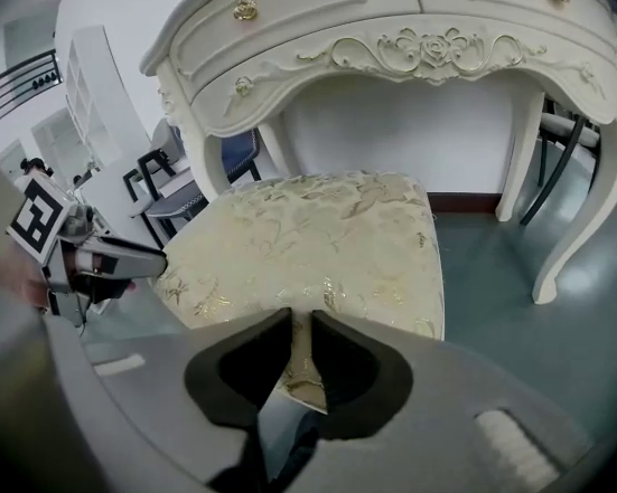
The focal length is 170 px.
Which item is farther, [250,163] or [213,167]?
[250,163]

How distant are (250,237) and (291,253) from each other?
0.159 feet

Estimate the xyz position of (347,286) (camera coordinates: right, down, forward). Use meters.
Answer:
(0.028, 0.029, 0.119)

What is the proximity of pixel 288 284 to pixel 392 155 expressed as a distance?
25.78 inches

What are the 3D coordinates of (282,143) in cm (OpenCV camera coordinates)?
(-9.8, -39.4, 57.7)

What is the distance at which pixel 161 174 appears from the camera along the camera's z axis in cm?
64.1

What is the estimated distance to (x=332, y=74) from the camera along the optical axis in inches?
6.07

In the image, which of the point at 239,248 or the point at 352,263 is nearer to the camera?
the point at 352,263

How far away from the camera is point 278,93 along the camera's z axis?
0.582 ft

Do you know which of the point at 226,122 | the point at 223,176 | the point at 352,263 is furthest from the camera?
the point at 223,176

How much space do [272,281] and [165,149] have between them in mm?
956

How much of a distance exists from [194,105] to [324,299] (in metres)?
0.388

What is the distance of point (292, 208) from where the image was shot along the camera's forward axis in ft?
0.555

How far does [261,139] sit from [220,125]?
39.8cm

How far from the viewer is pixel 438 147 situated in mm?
466

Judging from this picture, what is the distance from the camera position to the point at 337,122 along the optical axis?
1.705 ft

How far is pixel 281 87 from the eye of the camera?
0.562 ft

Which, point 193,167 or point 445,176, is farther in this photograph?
point 445,176

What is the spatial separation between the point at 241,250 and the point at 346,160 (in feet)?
2.060

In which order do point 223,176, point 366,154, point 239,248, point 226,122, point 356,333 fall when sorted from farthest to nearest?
1. point 366,154
2. point 223,176
3. point 226,122
4. point 239,248
5. point 356,333

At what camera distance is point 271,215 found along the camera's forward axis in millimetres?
172

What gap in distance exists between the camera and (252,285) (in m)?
0.136

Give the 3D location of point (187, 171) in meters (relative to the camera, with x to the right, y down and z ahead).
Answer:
(-0.429, -0.259, 0.486)
